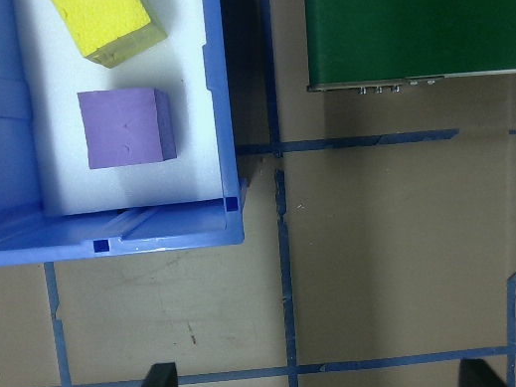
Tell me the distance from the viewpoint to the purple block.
That's 36cm.
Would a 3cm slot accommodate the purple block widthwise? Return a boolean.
false
